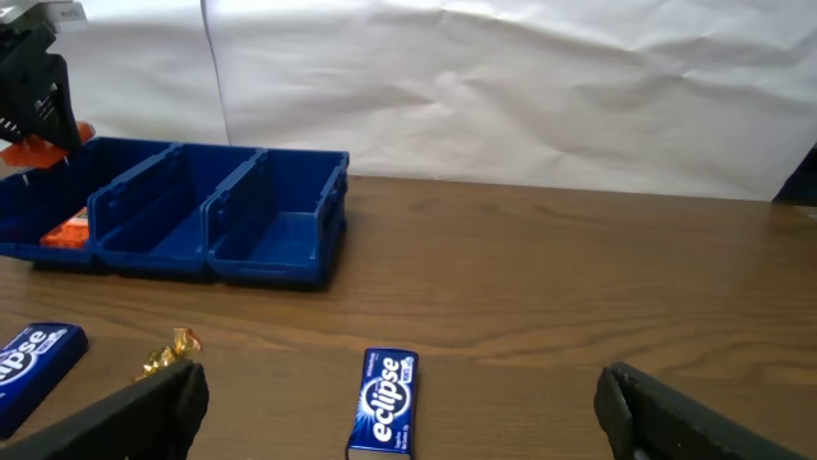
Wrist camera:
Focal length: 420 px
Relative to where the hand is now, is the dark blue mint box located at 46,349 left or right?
left
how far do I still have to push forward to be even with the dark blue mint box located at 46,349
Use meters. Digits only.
0.135
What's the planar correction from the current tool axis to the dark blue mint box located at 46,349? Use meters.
0.250 left, 0.131 down
